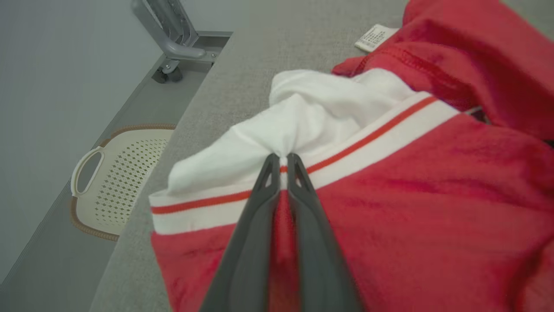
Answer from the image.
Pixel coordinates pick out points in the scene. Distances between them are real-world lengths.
point <153, 131>–point <169, 83> distance: 40.3 cm
cream perforated basket position in the image: <108, 182>
